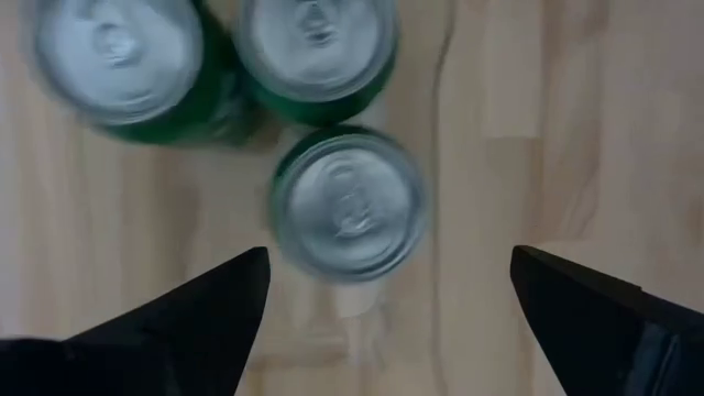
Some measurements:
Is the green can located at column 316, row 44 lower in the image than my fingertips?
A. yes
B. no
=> B
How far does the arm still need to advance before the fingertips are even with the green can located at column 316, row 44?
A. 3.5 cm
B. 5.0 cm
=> A
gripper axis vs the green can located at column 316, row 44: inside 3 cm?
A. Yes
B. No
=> B
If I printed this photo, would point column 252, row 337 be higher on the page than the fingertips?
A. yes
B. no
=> B
